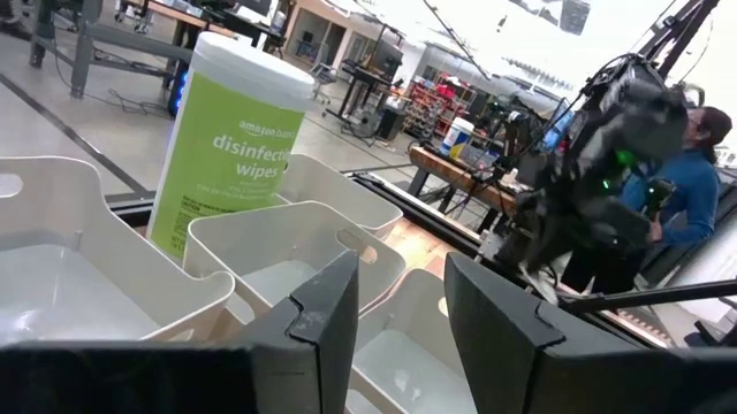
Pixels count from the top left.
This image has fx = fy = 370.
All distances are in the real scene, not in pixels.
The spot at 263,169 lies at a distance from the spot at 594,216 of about 0.339 m.
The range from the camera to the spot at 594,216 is 0.388 m.
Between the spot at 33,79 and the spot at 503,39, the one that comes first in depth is the spot at 33,79.
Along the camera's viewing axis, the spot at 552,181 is 0.442 m out.
